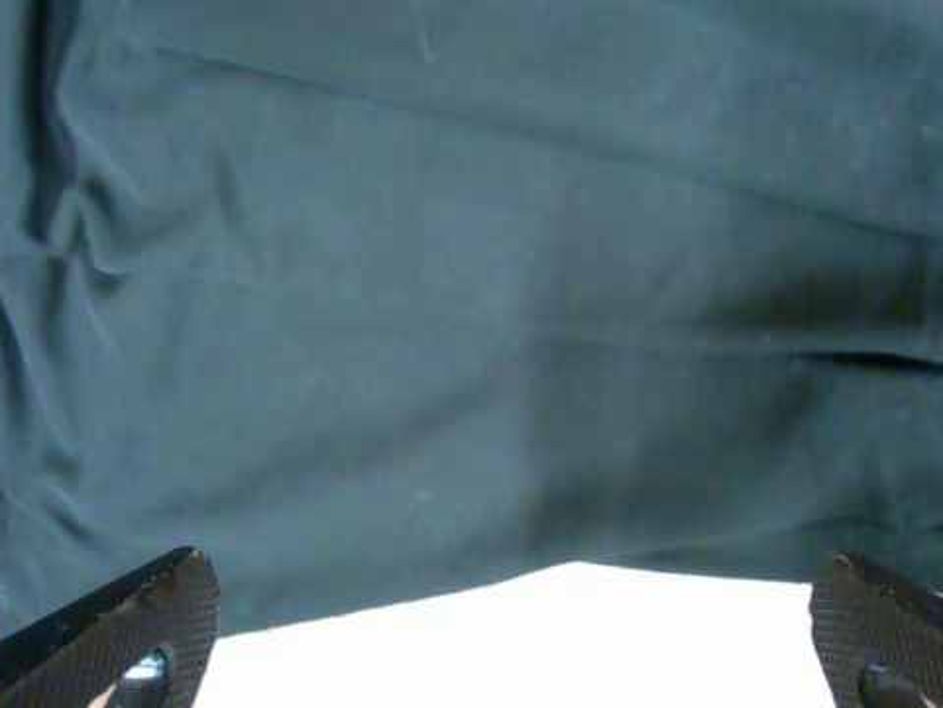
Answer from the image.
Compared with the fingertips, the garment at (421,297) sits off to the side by 3.3 cm to the left.
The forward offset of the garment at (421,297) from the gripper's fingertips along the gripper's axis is 14.3 cm.
